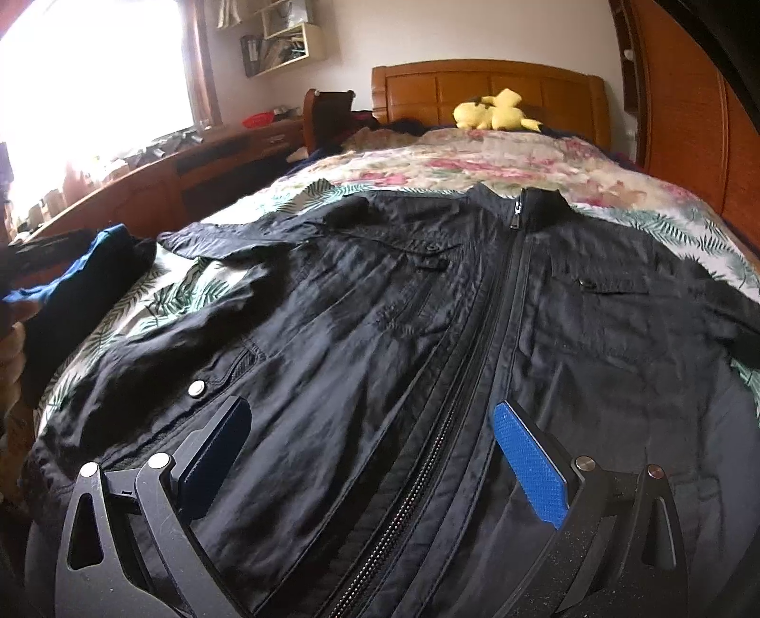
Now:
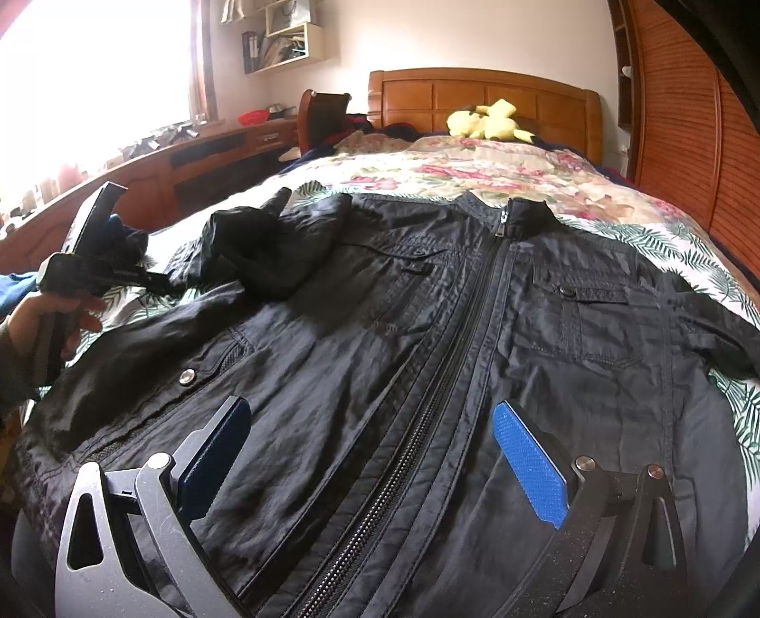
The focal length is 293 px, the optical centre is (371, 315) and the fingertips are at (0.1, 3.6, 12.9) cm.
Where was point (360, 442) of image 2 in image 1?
[378, 453]
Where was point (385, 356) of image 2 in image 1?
[402, 360]
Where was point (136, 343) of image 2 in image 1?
[144, 354]
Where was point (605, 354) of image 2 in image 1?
[629, 348]
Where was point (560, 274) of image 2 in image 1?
[578, 265]
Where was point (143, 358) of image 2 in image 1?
[152, 370]
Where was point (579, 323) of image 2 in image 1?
[600, 315]
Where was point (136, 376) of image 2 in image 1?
[145, 389]
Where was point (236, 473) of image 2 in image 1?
[248, 490]
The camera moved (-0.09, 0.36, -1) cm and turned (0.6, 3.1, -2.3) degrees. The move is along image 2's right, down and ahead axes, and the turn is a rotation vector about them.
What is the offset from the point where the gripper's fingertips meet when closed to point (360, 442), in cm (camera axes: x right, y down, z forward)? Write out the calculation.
In image 1: (378, 453)
Lens distortion: too large to triangulate
Depth by eye ≈ 14.2 cm
Right of the camera ≈ -0.6 cm
Down from the camera ≈ 6.6 cm
Offset = (right, down, depth) - fingertips = (-0.6, 6.6, 14.2) - (0.1, 3.6, 12.9) = (-0.7, 3.0, 1.3) cm
Between the fingers? no
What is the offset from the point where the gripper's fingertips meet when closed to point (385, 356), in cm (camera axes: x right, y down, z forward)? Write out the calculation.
In image 1: (402, 360)
Lens distortion: small
Without the rotation = (402, 360) rotated by (-0.6, -3.1, 2.3) degrees = (384, 364)
Shift in y = 364 - 356 = 8 px, too small to triangulate
Depth by eye ≈ 20.0 cm
Right of the camera = (x - centre x) · depth / focal length = (385 - 371) · 20.0 / 293 = 1.0 cm
Down from the camera = (y - centre y) · depth / focal length = (356 - 315) · 20.0 / 293 = 2.8 cm
Offset = (right, down, depth) - fingertips = (1.0, 2.8, 20.0) - (0.1, 3.6, 12.9) = (0.9, -0.8, 7.1) cm
Between the fingers? no
